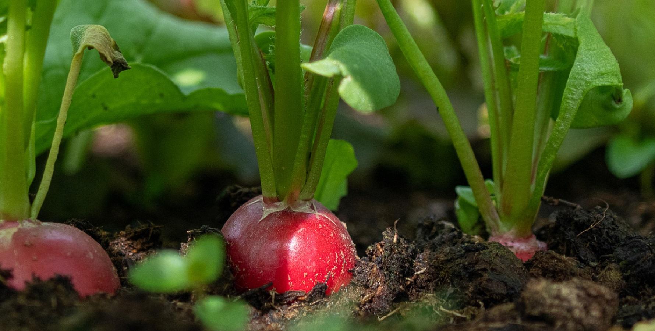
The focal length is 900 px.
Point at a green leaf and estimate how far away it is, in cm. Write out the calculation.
Position in the image: (136, 100)
Opposite edges: (38, 120), (240, 95)
Size in the image = √((240 - 38)² + (120 - 95)²) = 204 px
Actual size ≈ 5.5 cm
Depth = focal length · actual size / size in the image = 900 · 5.5 / 204 = 24.3 cm
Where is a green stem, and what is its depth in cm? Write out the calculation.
Position in the image: (57, 134)
Opposite edges: (34, 219), (80, 52)
Size in the image = √((80 - 34)² + (219 - 52)²) = 173 px
Actual size ≈ 3.6 cm
Depth = focal length · actual size / size in the image = 900 · 3.6 / 173 = 18.7 cm
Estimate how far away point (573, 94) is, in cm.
20.2
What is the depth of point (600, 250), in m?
0.200
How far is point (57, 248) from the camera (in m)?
0.178
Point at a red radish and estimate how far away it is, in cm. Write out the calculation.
Position in the image: (288, 246)
Opposite edges: (225, 237), (356, 257)
Size in the image = √((356 - 225)² + (257 - 237)²) = 133 px
Actual size ≈ 2.8 cm
Depth = focal length · actual size / size in the image = 900 · 2.8 / 133 = 18.9 cm
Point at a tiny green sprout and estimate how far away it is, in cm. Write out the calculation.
Position in the image: (182, 267)
Opposite edges: (132, 283), (225, 254)
Size in the image = √((225 - 132)² + (283 - 254)²) = 97 px
Actual size ≈ 1.6 cm
Depth = focal length · actual size / size in the image = 900 · 1.6 / 97 = 14.8 cm
